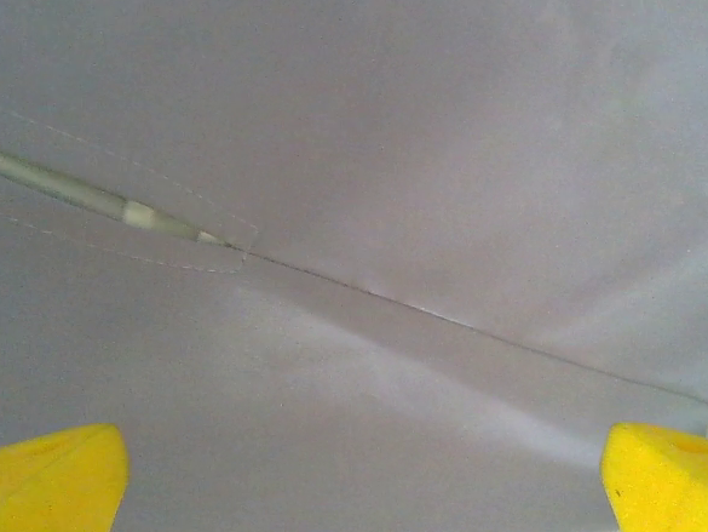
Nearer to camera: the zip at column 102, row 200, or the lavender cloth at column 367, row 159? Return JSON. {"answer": "zip"}
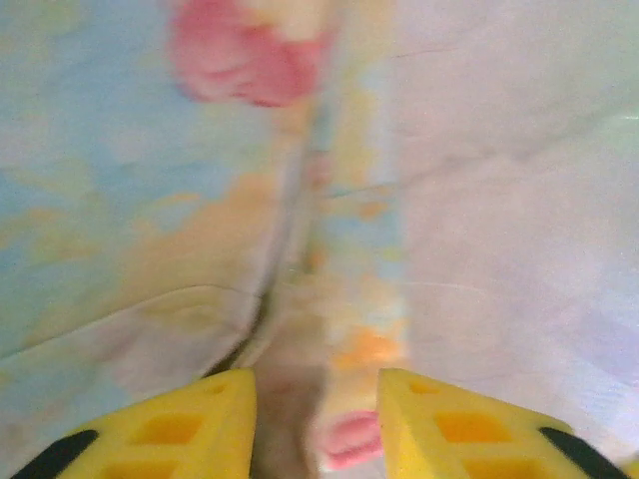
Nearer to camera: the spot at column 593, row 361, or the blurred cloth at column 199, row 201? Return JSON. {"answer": "blurred cloth at column 199, row 201"}
